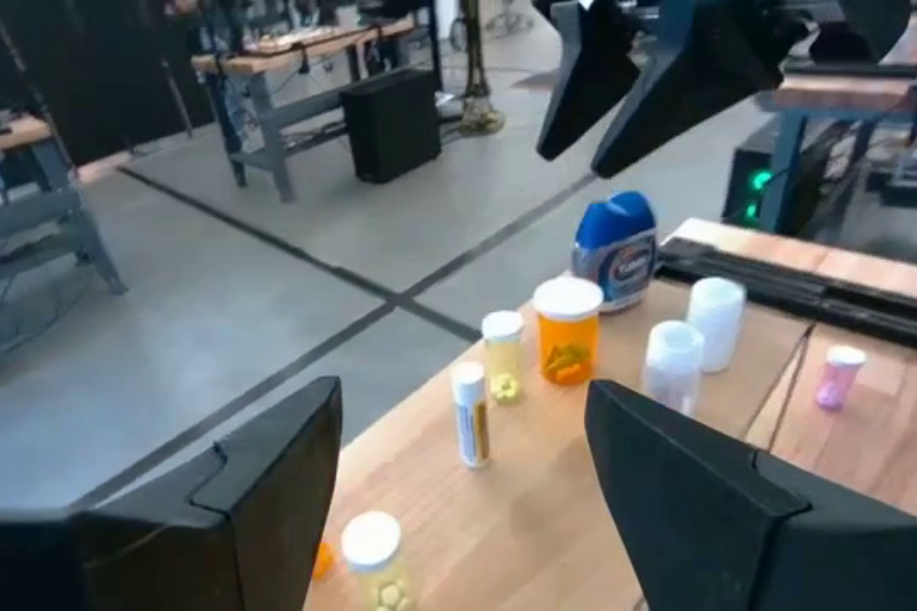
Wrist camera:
The white cap at pixel [374, 532] is located 165 mm from the end effector's fingertips.
The lateral shift required before the jaws line up with the blue bottle is 135 mm right.
Taken left-right from the claw, the small yellow vial at pixel [501, 325] is located 40 mm right.
Counting only the direction the gripper points, the blue bottle is ahead of the jaw tips by 321 mm.
